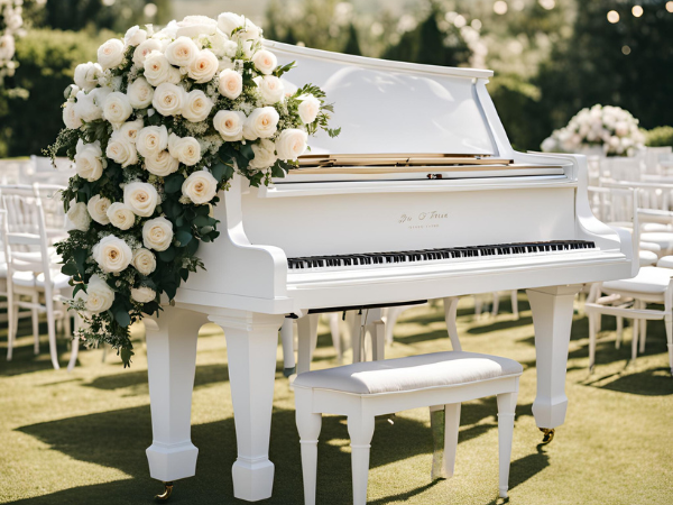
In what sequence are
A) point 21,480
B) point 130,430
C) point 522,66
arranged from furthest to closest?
point 522,66, point 130,430, point 21,480

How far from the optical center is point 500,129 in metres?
4.25

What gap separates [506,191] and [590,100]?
1873 centimetres

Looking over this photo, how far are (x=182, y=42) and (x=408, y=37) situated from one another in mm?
18668

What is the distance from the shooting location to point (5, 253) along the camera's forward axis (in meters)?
5.68

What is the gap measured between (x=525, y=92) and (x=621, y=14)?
4.67 metres

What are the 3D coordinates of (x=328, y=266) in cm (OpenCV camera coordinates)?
(-3, 5, 314)

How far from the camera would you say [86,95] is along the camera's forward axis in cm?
321

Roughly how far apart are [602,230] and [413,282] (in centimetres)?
118

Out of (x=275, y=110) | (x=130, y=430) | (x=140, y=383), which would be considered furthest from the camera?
(x=140, y=383)

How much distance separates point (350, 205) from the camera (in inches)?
132

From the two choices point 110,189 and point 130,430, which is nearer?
point 110,189

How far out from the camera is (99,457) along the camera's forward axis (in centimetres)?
401

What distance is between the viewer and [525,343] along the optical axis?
6.34 metres

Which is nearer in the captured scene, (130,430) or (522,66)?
(130,430)

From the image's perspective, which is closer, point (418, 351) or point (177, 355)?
point (177, 355)

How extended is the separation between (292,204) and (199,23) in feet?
2.32

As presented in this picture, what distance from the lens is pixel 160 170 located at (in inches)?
121

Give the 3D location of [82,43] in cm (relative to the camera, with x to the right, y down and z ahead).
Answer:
(-498, -410, 1798)

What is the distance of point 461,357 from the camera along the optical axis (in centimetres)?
336

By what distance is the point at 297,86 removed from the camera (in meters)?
3.65

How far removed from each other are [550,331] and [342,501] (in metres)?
1.21

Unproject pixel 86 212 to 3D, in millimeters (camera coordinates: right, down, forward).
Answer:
(-892, -142, 3279)
